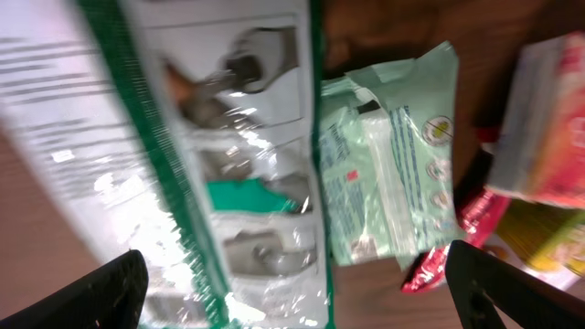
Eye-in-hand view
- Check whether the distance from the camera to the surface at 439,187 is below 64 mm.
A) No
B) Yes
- A
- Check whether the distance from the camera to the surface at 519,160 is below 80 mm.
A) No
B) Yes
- A
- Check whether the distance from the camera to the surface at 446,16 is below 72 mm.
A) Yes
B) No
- B
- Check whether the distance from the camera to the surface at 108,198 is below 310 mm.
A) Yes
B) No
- A
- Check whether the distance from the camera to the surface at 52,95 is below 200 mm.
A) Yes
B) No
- A
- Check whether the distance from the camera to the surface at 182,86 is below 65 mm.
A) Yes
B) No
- B
